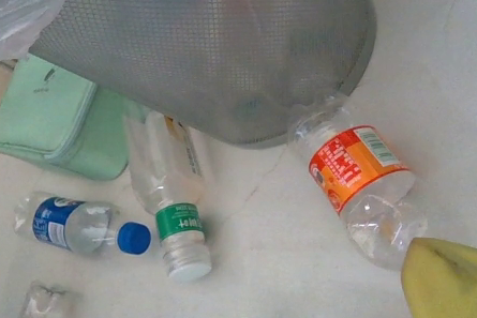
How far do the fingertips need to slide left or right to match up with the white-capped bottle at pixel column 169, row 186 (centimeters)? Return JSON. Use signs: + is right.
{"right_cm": -2.0}

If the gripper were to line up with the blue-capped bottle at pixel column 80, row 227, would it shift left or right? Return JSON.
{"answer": "left"}

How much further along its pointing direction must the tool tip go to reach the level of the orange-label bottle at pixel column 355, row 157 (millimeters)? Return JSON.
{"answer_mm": 161}

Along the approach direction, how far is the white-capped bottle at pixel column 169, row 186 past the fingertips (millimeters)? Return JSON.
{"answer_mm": 245}

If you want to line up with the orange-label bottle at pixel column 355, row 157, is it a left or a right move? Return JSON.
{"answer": "right"}

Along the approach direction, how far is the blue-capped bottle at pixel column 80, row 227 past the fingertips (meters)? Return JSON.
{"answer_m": 0.280}

